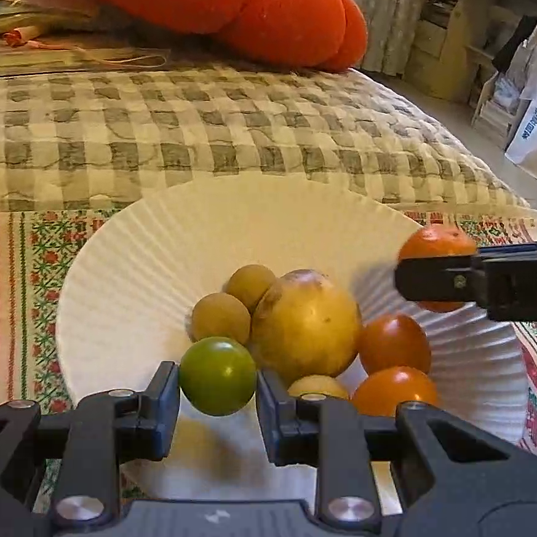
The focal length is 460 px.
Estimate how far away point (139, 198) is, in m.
0.26
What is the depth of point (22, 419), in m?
0.09
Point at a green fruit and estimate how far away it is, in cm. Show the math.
Pixel: (218, 371)
Edges: (193, 344), (242, 406)
Span in the image = sqrt((242 - 193)^2 + (406 - 344)^2) = 79 px
Actual span: about 2.6 cm
Distance = focal length * actual span / span in the image = 460 * 2.6 / 79 = 15.1 cm
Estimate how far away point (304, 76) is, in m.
0.39
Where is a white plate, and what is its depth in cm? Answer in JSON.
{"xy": [170, 250], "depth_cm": 23.1}
